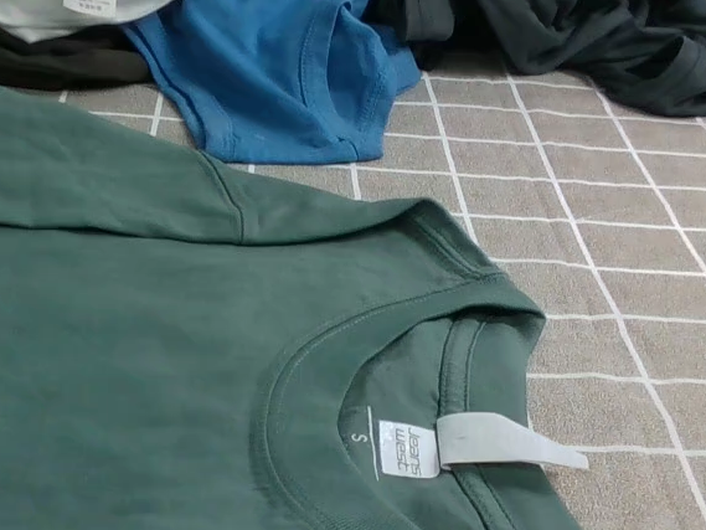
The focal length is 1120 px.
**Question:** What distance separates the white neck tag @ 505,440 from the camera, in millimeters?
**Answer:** 353 millimeters.

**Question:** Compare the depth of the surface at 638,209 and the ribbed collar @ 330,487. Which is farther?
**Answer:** The surface at 638,209.

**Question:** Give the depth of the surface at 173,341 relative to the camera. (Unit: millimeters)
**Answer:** 392 millimeters.

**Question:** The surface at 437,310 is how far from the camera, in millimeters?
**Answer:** 414 millimeters.

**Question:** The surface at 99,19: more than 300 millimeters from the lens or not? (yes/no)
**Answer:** Yes.

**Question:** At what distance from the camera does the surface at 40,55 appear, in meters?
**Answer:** 0.554 meters.

